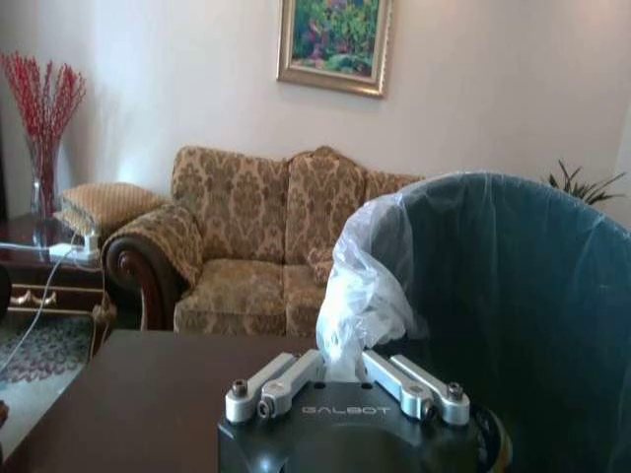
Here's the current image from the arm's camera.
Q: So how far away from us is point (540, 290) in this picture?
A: 24.0 centimeters.
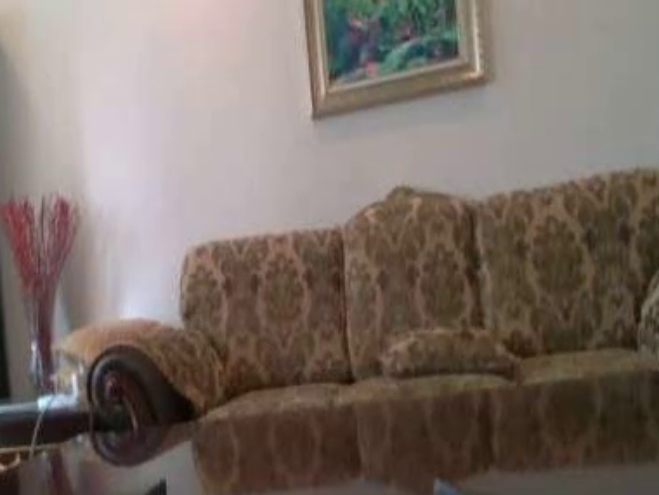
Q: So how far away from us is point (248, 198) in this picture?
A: 279.2 centimeters.
